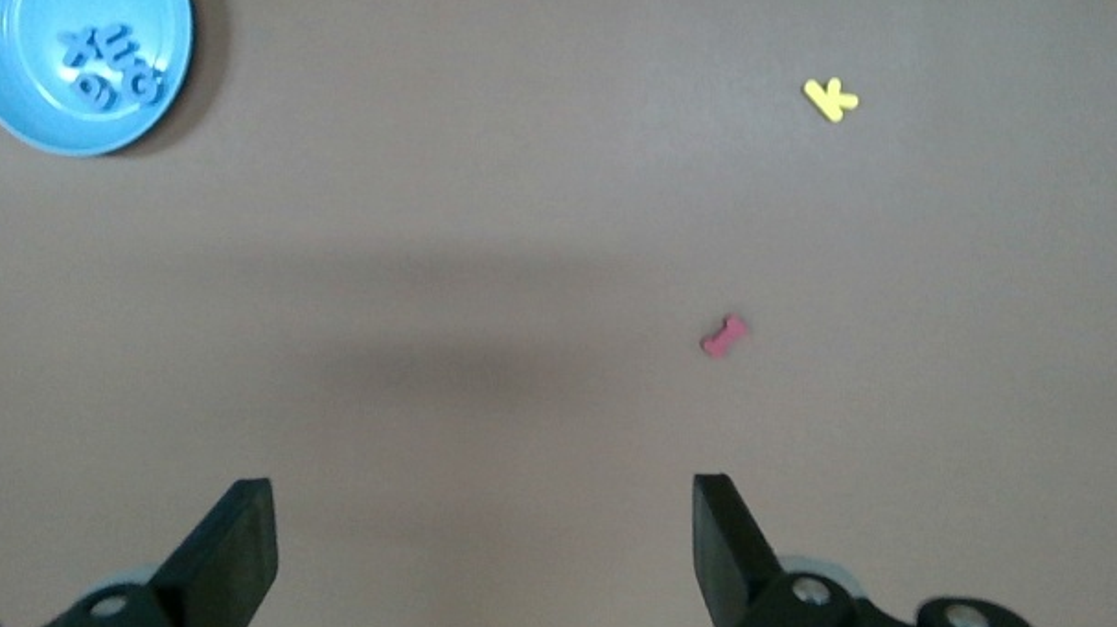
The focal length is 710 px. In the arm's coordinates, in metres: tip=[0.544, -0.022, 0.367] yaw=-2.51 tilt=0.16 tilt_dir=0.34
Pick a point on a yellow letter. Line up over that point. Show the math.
Yellow letter: pixel (830, 100)
Where the gripper would land: (591, 272)
Error right in the picture ≈ 0.167 m
Error up in the picture ≈ 0.122 m
Picture right, in the arm's axes = (cos(yaw), sin(yaw)) = (cos(-2.51), sin(-2.51)) = (-0.807, -0.590)
Picture up, in the arm's axes = (-sin(yaw), cos(yaw)) = (0.590, -0.807)
Move = error right · picture right + error up · picture up = 0.167 · (-0.807, -0.590) + 0.122 · (0.590, -0.807) = (-0.063, -0.197) m
New position = tip + move = (0.544, -0.022) + (-0.063, -0.197) = (0.481, -0.219) m
Distance to move = √((-0.063)² + (-0.197)²) = 0.207 m
Lined up before the move (within 0.02 m)? 0.207 ≥ 0.02, so no
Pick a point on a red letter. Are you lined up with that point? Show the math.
Red letter: pixel (725, 337)
Where the gripper would land: (591, 272)
Error right in the picture ≈ 0.097 m
Error up in the picture ≈ -0.046 m
Picture right, in the arm's axes = (cos(yaw), sin(yaw)) = (cos(-2.51), sin(-2.51)) = (-0.807, -0.590)
Picture up, in the arm's axes = (-sin(yaw), cos(yaw)) = (0.590, -0.807)
Move = error right · picture right + error up · picture up = 0.097 · (-0.807, -0.590) + (-0.046) · (0.590, -0.807) = (-0.105, -0.020) m
New position = tip + move = (0.544, -0.022) + (-0.105, -0.020) = (0.439, -0.042) m
Distance to move = √((-0.105)² + (-0.020)²) = 0.107 m
Lined up (within 0.02 m)? 0.107 ≥ 0.02, so no
